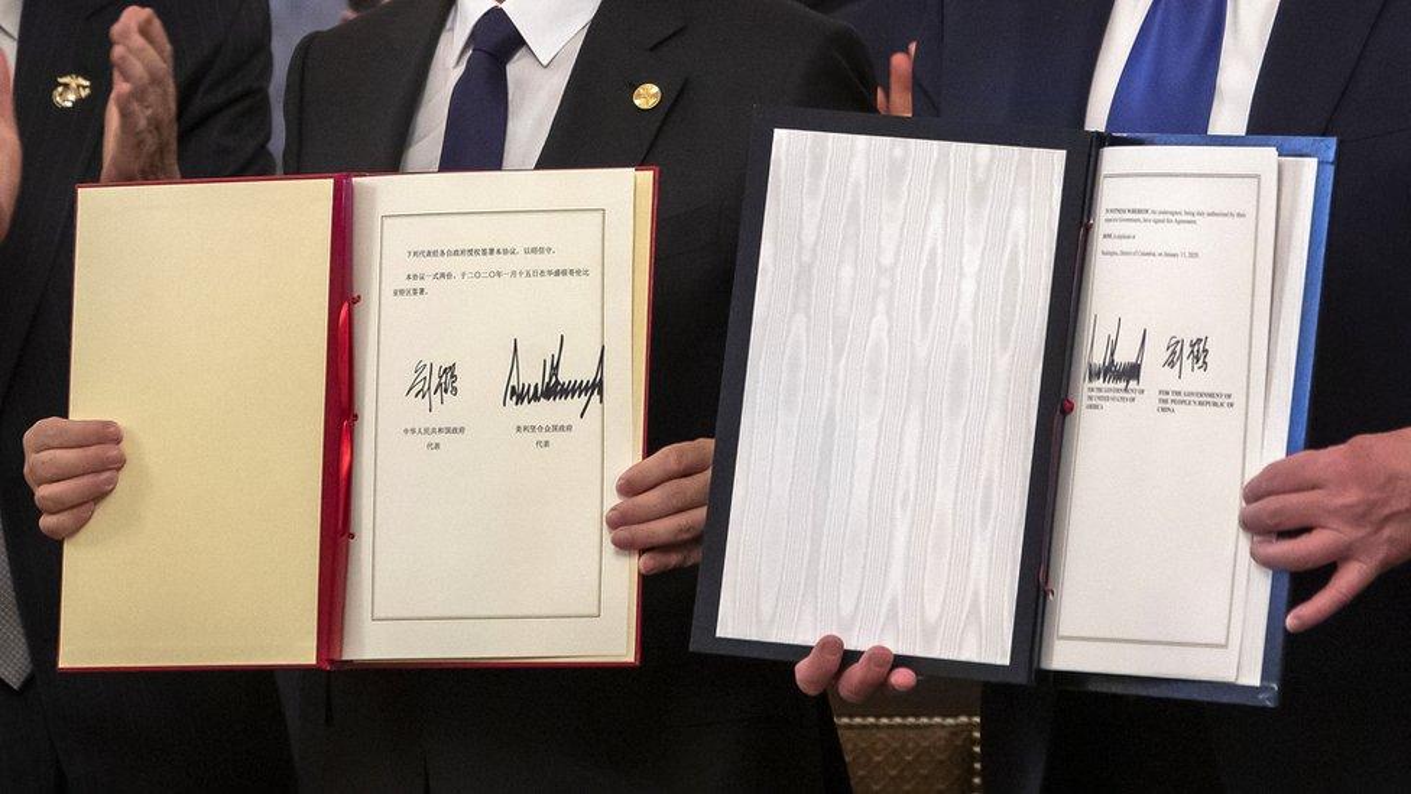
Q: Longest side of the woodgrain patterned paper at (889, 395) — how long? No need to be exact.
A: 0.4m.
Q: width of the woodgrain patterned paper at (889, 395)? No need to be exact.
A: 0.2m.
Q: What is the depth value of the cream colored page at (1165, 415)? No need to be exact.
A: 1.7m.
